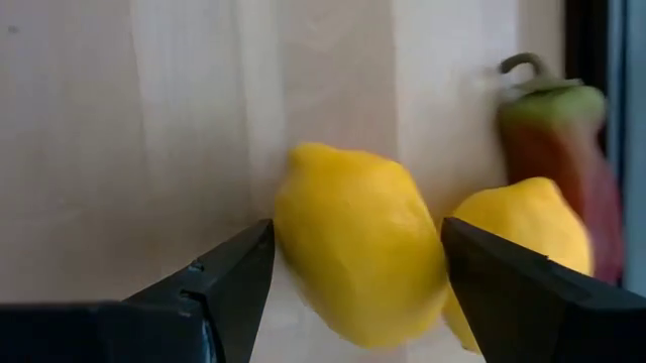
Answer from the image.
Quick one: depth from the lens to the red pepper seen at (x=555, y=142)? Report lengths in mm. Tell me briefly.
It's roughly 132 millimetres from the lens.

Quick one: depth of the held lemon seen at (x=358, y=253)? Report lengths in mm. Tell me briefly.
It's roughly 84 millimetres from the lens.

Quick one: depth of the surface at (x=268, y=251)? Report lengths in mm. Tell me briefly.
It's roughly 101 millimetres from the lens.

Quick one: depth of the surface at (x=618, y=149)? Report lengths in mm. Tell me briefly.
It's roughly 157 millimetres from the lens.

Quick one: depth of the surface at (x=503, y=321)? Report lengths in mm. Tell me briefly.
It's roughly 74 millimetres from the lens.

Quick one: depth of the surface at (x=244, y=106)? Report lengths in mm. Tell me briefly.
It's roughly 113 millimetres from the lens.

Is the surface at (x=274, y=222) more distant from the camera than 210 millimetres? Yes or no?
No

